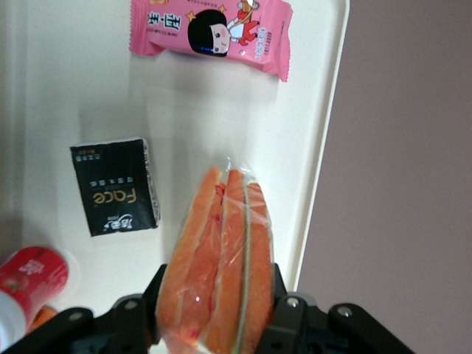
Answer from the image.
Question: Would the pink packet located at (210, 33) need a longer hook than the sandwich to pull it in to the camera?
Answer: yes

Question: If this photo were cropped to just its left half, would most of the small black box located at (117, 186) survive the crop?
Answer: yes

